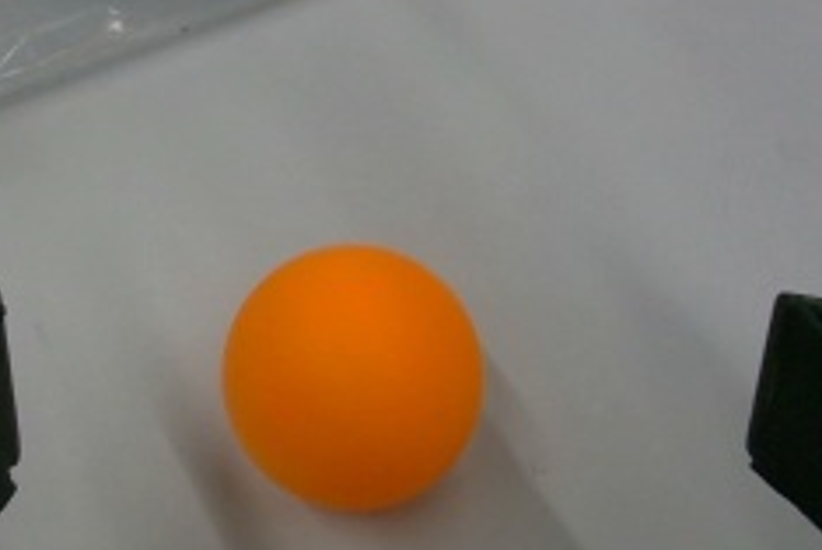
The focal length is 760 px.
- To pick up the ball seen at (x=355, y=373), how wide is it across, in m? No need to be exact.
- ~0.04 metres
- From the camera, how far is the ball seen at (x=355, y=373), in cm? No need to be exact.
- ~10 centimetres
